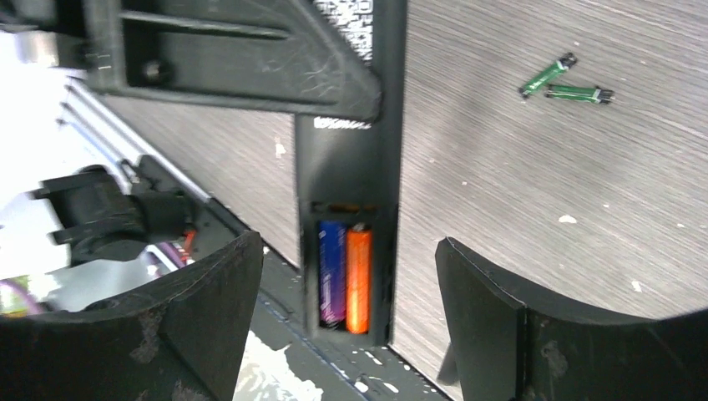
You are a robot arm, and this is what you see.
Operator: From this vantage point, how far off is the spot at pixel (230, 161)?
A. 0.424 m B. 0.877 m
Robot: A
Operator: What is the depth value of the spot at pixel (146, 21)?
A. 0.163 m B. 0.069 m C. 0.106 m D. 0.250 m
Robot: C
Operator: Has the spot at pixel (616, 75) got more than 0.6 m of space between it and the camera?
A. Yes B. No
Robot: B
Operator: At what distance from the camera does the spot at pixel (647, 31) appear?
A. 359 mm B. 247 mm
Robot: B
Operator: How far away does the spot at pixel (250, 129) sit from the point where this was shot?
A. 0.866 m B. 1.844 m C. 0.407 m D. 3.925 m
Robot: C
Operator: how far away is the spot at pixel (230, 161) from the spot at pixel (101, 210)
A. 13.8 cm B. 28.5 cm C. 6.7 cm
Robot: A
